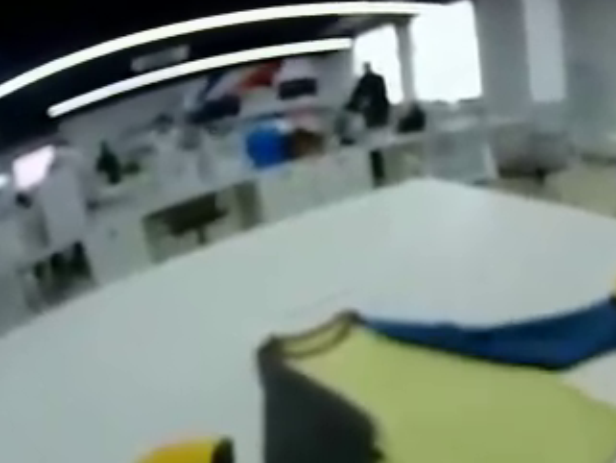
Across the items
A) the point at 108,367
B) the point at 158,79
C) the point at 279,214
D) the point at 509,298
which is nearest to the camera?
the point at 509,298

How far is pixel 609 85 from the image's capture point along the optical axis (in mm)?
3889

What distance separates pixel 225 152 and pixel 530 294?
233.8 centimetres

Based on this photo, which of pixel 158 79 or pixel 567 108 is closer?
pixel 567 108

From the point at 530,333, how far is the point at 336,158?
2381 mm

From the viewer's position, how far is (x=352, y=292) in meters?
0.717

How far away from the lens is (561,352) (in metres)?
0.401

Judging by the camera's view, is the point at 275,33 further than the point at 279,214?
Yes

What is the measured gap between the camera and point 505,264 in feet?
2.225

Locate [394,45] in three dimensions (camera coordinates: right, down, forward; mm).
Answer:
(1191, -3014, 6021)

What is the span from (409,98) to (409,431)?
620.1 centimetres

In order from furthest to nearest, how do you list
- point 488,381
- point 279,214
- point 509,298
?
point 279,214, point 509,298, point 488,381

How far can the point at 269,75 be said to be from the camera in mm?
6274

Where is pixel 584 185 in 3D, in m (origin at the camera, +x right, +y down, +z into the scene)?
(2.720, -0.535, 3.407)

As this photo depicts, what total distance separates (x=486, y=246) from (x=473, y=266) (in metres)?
0.095

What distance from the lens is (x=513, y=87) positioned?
159.93 inches

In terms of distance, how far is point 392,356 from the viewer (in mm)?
507

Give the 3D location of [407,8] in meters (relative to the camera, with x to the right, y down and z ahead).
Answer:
(1.213, -3.316, 5.297)

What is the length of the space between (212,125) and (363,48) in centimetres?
267.2

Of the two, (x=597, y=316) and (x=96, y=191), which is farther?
(x=96, y=191)

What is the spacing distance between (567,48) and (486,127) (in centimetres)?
303.4

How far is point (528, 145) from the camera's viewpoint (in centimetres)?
328.2

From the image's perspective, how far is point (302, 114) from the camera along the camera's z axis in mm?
5943
